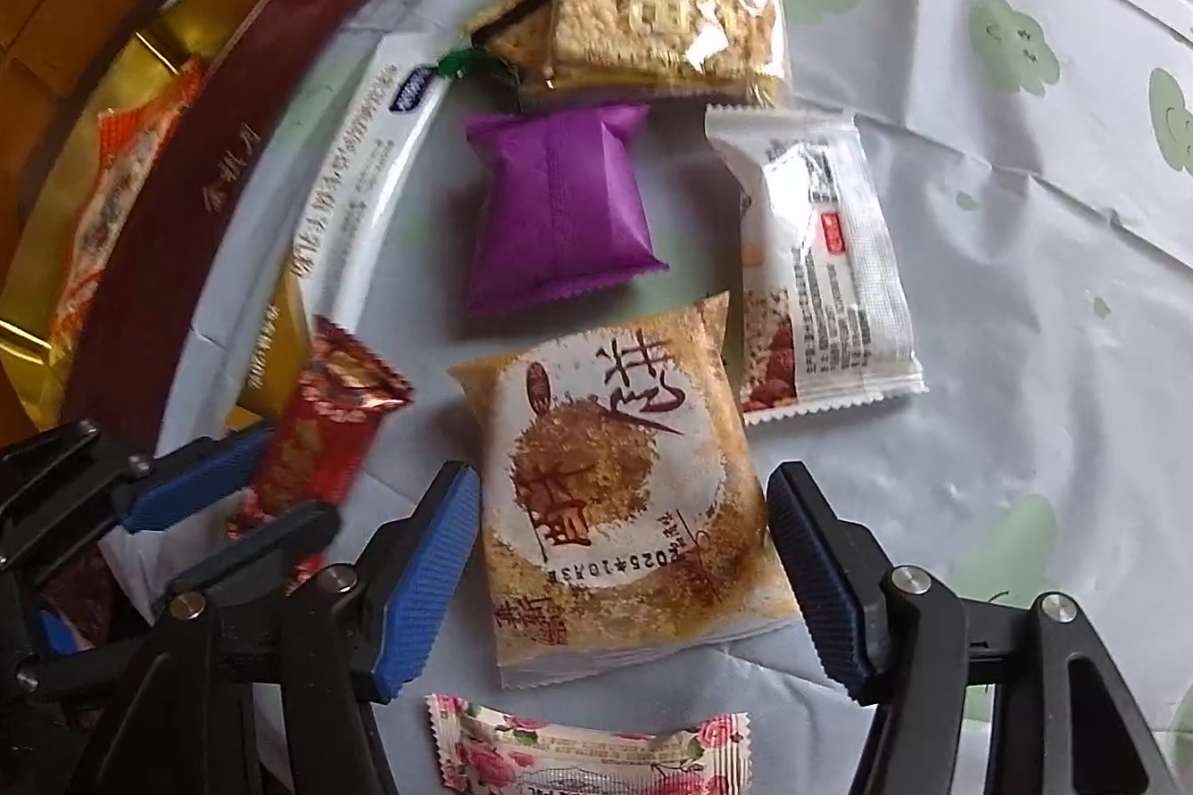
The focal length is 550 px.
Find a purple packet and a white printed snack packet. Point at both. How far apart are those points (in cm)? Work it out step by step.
Purple packet: at (562, 228), depth ~ 13.7 cm
White printed snack packet: at (824, 305), depth ~ 13.1 cm
Offset across the image ~ 6.9 cm
Depth offset = 13.7 - 13.1 = 0.6 cm
Total distance = sqrt(offset across the image**2 + depth offset**2) = sqrt(6.9**2 + 0.6**2) = 6.9 cm
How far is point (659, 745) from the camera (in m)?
0.10
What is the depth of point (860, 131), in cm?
15.9
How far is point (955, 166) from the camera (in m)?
0.15
